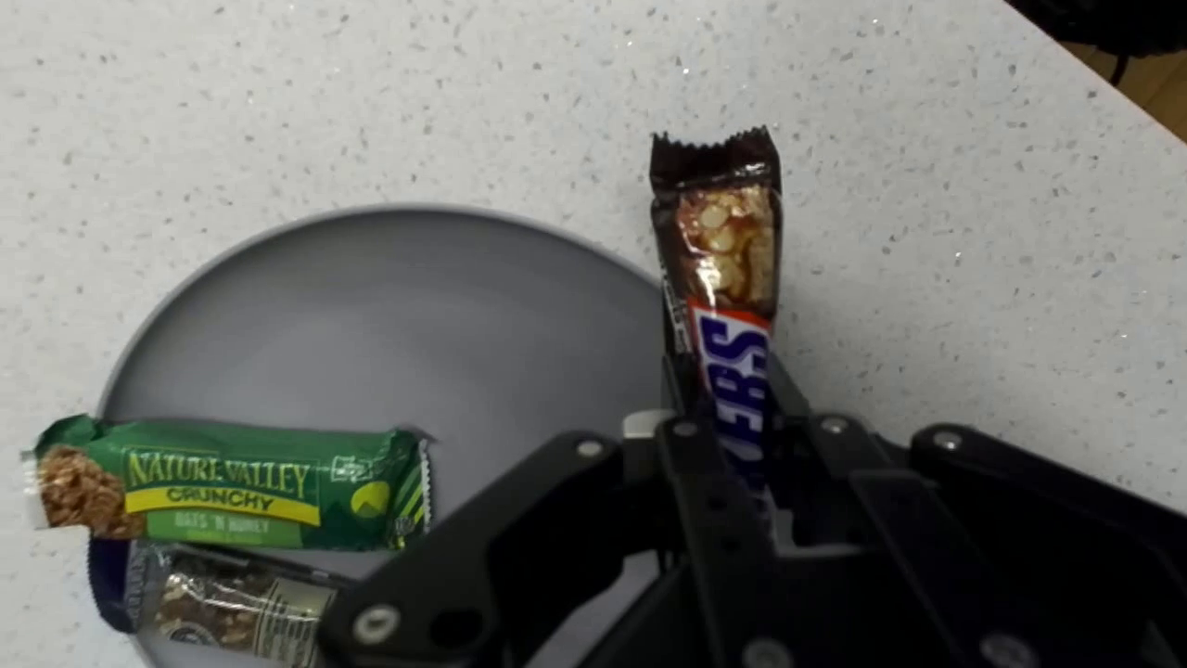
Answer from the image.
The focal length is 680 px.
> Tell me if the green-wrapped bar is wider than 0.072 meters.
No
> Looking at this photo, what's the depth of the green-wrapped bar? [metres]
0.228
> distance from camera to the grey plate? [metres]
0.238
